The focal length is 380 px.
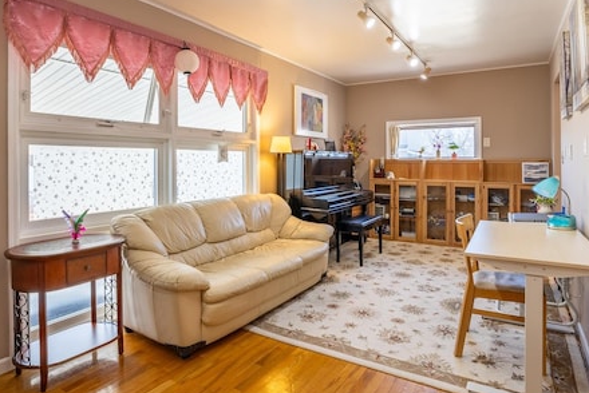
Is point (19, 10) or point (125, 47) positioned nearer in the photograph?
point (19, 10)

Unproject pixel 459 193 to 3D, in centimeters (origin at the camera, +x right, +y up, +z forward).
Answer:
(237, 7, 555)

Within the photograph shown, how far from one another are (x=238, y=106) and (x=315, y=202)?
4.62ft

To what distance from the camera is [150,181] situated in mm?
3217

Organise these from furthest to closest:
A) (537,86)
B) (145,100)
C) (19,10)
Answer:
(537,86) → (145,100) → (19,10)

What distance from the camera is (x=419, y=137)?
602 cm

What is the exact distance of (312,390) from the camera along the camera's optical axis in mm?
2167

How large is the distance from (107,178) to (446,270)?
357 cm

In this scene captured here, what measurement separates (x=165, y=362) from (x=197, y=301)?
1.34ft

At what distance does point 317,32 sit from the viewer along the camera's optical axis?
3.72 metres

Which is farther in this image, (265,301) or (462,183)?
(462,183)

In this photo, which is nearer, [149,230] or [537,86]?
[149,230]

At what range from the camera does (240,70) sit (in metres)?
3.86

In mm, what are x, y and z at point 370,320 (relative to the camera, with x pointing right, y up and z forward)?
(574, -937, 3037)

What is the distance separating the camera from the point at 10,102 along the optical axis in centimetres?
218

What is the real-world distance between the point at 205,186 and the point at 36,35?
1.92m

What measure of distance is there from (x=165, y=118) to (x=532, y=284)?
2862 millimetres

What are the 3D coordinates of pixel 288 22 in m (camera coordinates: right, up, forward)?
(-0.06, 1.65, 3.42)

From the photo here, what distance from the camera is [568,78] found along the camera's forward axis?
3.04 meters

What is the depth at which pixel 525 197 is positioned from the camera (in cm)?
522

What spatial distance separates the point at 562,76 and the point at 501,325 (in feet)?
7.22

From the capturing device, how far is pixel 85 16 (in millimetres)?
2457

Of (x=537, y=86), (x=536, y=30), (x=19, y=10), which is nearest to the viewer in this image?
(x=19, y=10)
